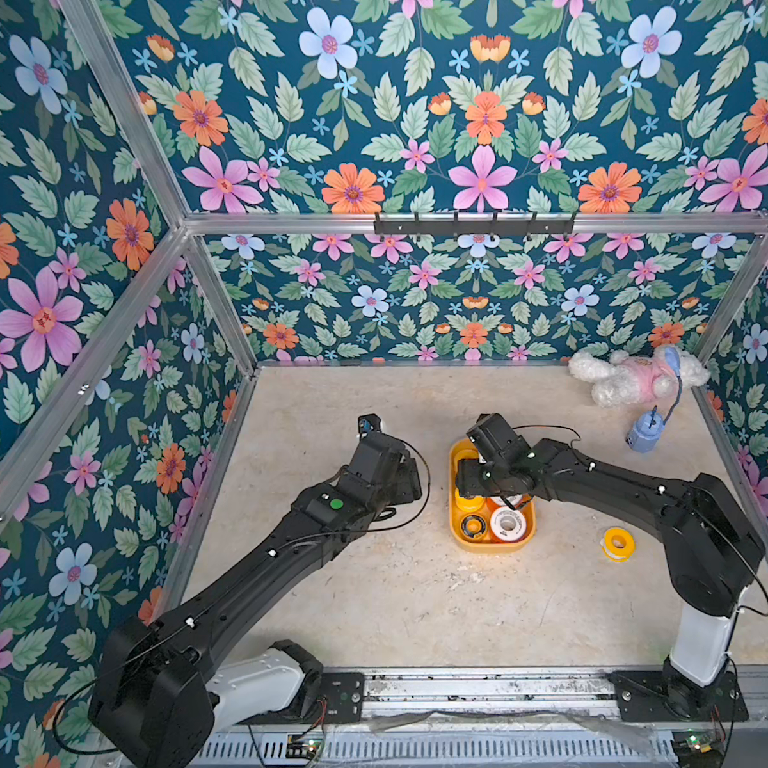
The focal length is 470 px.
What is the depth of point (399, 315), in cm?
115.1
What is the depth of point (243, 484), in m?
1.008
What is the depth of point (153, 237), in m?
0.886
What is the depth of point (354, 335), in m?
1.196
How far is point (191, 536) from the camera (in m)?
0.986
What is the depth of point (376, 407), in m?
1.142
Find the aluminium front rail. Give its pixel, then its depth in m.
(395, 698), 0.766 m
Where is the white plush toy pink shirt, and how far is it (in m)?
(619, 379), 1.057 m
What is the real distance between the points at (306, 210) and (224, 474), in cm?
58.5
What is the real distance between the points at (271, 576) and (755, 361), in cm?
106.6
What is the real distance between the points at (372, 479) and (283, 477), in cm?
48.6
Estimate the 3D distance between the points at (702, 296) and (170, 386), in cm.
119.2
